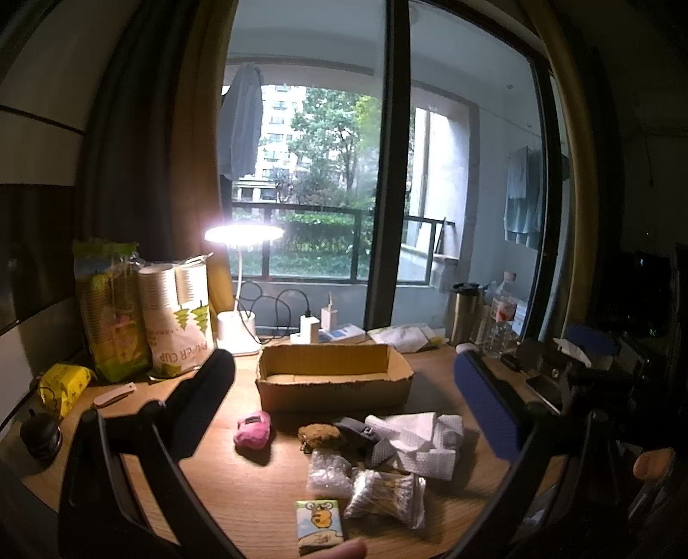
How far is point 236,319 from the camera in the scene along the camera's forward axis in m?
0.57

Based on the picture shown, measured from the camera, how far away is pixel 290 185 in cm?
73.7

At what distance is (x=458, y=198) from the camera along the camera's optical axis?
6.876 ft

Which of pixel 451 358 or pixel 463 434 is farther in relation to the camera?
pixel 451 358

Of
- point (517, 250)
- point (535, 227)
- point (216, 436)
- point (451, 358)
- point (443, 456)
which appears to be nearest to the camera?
point (443, 456)

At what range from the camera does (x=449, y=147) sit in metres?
1.78

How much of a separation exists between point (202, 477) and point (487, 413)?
340mm

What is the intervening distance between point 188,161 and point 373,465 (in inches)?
25.43

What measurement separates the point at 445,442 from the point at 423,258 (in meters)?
2.24

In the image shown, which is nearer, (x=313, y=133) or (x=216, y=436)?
(x=216, y=436)

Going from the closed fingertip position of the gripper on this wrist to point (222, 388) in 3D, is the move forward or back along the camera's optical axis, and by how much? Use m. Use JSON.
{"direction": "back", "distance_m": 0.040}

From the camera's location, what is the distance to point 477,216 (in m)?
2.13

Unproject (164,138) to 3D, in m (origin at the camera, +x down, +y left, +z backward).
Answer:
(-0.307, 0.392, -0.423)

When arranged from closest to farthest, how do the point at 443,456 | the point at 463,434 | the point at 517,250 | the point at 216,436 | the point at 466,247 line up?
the point at 443,456 < the point at 216,436 < the point at 463,434 < the point at 517,250 < the point at 466,247

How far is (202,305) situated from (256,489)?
0.35 metres

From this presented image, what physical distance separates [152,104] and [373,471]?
2.577 feet

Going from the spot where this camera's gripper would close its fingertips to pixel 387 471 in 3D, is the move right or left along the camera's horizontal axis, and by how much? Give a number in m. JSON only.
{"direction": "right", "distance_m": 0.062}

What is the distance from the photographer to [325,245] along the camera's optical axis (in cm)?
79.7

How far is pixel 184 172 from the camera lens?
0.47m

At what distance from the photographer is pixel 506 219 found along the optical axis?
6.017 feet

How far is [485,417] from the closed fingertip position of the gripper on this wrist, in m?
0.08

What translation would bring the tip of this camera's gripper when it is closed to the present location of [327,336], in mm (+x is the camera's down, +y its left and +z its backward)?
(113, 35, -514)

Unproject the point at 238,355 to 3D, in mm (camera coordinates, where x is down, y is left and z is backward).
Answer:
(174, 231, -541)

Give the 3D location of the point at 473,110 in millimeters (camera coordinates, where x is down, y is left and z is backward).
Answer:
(-1323, -1048, -1591)

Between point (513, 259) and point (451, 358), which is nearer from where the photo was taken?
point (451, 358)

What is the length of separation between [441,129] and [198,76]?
6.189 feet

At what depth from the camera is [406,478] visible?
240 millimetres
